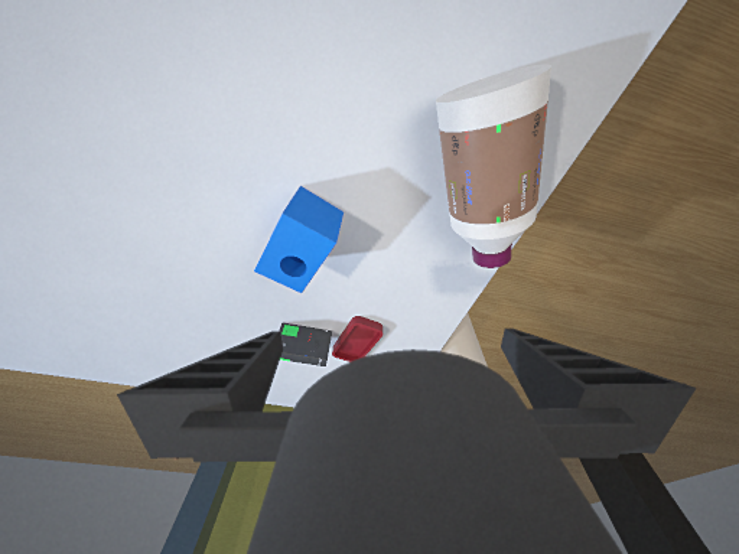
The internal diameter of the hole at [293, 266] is 2cm.
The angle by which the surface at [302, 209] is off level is 90°.
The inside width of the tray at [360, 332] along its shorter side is 3cm.
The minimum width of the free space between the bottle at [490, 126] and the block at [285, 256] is 8cm.
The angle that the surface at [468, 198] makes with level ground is 44°.
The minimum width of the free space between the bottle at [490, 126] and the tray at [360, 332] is 14cm.
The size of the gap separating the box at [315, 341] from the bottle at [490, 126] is 19cm.
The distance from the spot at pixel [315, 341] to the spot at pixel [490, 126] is 27cm.
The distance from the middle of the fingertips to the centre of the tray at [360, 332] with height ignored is 18cm.
